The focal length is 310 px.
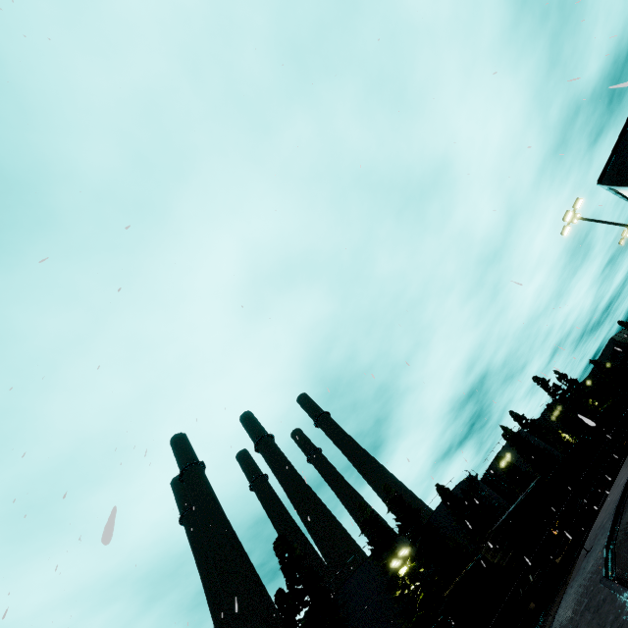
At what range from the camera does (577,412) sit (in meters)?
74.2

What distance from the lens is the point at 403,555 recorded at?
102 feet

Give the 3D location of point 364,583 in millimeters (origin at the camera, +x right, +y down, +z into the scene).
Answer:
(5577, 29729, 34656)

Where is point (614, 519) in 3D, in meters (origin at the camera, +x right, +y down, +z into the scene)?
(19.78, 13.52, 20.66)

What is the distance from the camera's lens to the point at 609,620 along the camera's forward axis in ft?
34.0

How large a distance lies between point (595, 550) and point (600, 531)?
3698 millimetres

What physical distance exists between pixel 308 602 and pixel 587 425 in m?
63.9

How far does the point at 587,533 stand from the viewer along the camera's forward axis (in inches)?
1099

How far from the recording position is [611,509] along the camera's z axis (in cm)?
2328

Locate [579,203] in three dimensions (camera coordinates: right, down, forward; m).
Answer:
(17.70, -7.36, 20.94)

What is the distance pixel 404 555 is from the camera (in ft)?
104

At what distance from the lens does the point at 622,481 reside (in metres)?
27.0

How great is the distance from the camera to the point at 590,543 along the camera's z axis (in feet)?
76.0

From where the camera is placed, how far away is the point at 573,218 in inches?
835
